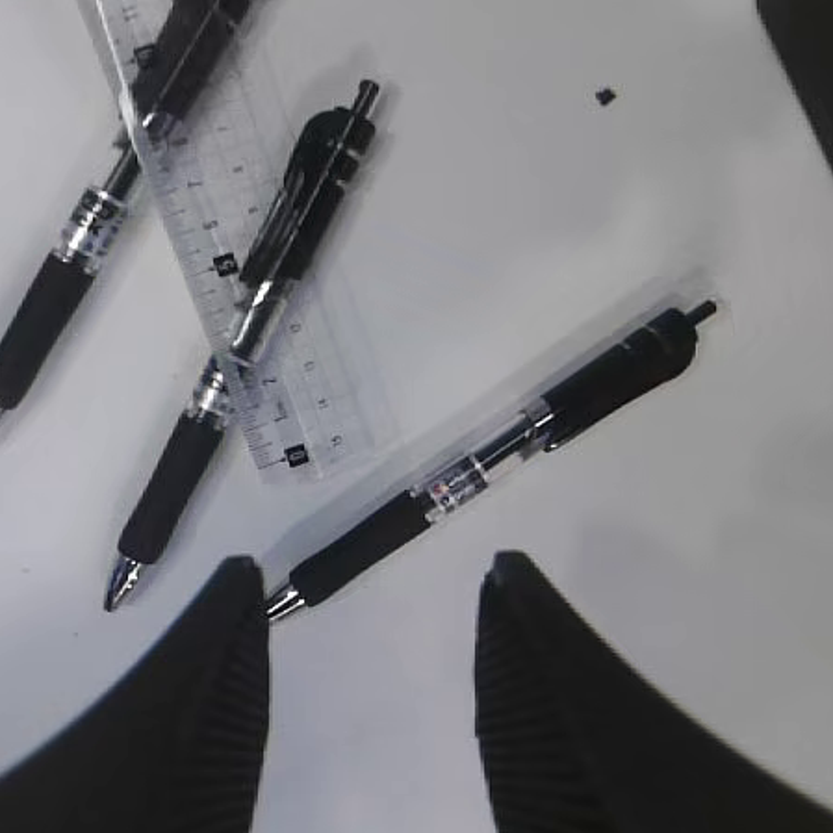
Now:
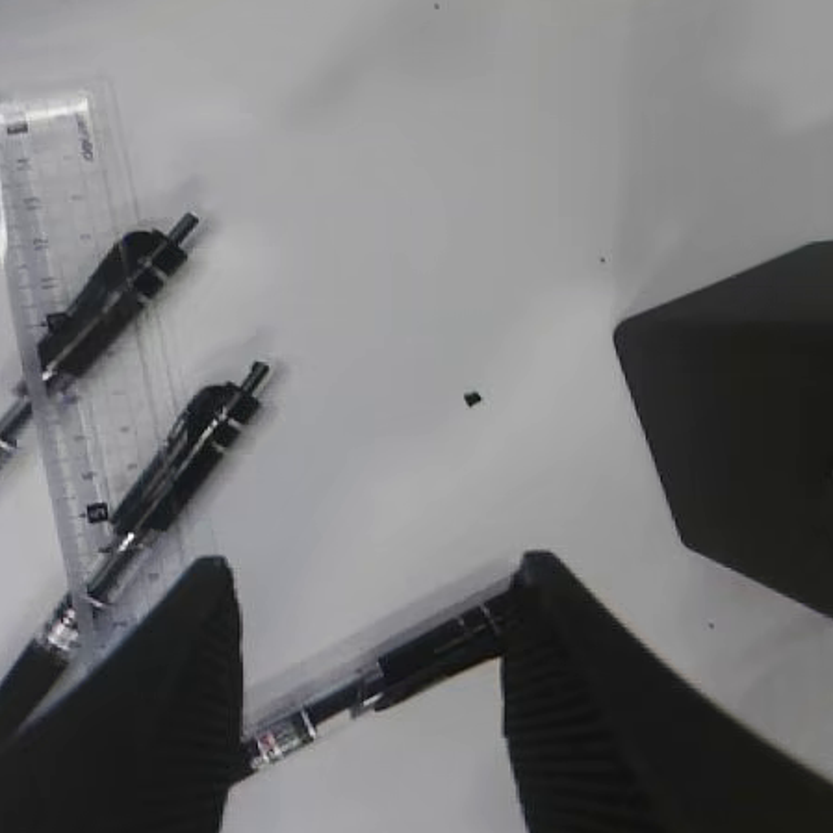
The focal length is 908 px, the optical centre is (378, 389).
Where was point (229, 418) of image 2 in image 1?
[345, 147]
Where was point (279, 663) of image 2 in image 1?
[438, 414]
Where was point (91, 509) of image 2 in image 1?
[219, 261]
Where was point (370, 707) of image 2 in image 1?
[539, 447]
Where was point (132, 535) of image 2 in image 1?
[267, 285]
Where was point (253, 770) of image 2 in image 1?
[429, 523]
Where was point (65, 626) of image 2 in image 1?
[215, 389]
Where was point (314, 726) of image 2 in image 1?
[486, 470]
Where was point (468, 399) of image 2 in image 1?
[600, 98]
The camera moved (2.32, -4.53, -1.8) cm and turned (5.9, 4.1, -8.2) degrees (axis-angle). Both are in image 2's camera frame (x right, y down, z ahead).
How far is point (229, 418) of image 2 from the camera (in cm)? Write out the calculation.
Match in image 1: (345, 147)
Lens distortion: small
Corrected for the turn = (345, 147) rotated by (-5.9, -4.1, 8.2) degrees = (309, 237)
Shift in y = 237 - 418 = -181 px
Pixels from centre = 237 - 389 = -152 px
Depth = (focal length * move down - pixels from centre * move ahead) / shift = (908 * (-4.53) - (-152) * (-1.8)) / (-181) = (-4113.24 - 273.6) / (-181) = -4386.84 / (-181) = 24.2 cm
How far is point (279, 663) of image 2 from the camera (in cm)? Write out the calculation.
Match in image 1: (438, 414)
Lens distortion: small
Corrected for the turn = (438, 414) rotated by (-5.9, -4.1, 8.2) degrees = (362, 511)
Shift in y = 511 - 663 = -152 px
Pixels from centre = 511 - 389 = 122 px
Depth = (focal length * move down - pixels from centre * move ahead) / shift = (908 * (-4.53) - 122 * (-1.8)) / (-152) = (-4113.24 - (-219.6)) / (-152) = -3893.64 / (-152) = 25.6 cm
